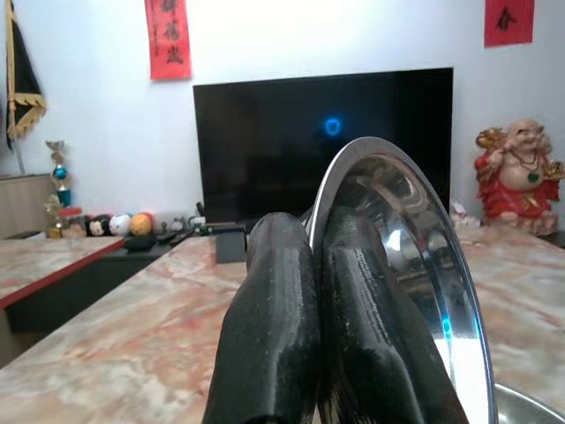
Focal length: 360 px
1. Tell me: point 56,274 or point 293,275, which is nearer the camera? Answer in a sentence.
The nearer to the camera, of point 56,274 and point 293,275, is point 293,275.
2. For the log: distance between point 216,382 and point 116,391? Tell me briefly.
Straight-line distance, point 216,382 to point 116,391: 38.6 centimetres.
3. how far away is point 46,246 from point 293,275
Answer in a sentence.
Point 293,275 and point 46,246 are 115.2 centimetres apart.
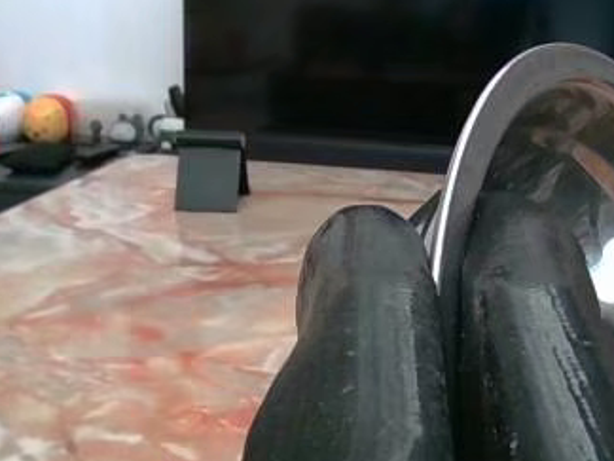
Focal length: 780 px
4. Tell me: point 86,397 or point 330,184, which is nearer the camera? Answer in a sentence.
The nearer to the camera, of point 86,397 and point 330,184, is point 86,397.
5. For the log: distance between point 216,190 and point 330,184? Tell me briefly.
Straight-line distance, point 216,190 to point 330,184: 15.7 centimetres.
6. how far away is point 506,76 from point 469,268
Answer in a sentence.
Point 469,268 and point 506,76 are 4.3 centimetres apart.
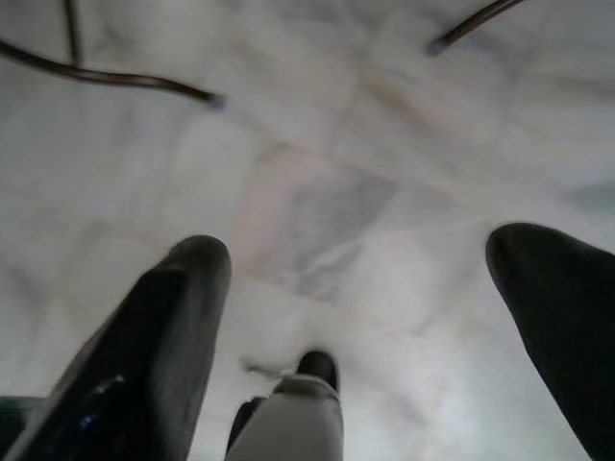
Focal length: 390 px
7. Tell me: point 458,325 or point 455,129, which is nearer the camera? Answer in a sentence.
The nearer to the camera, of point 458,325 and point 455,129, is point 458,325.
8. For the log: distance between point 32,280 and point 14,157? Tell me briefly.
Straight-line distance, point 32,280 to point 14,157: 26.1 centimetres.
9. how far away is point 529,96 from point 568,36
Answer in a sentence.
Point 568,36 and point 529,96 are 16.9 centimetres apart.
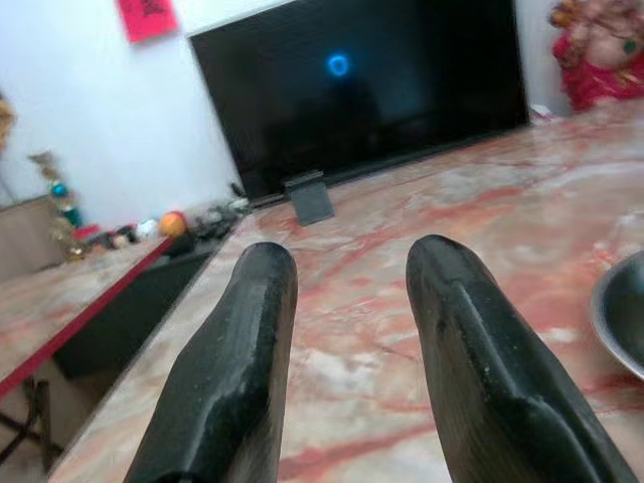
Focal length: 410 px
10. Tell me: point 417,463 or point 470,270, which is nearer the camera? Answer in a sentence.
The nearer to the camera, of point 417,463 and point 470,270, is point 470,270.
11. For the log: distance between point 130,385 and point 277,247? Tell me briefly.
Straight-line distance, point 130,385 to point 277,247: 35.4 centimetres.
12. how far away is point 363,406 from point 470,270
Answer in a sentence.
Point 470,270 and point 363,406 are 21.0 centimetres apart.
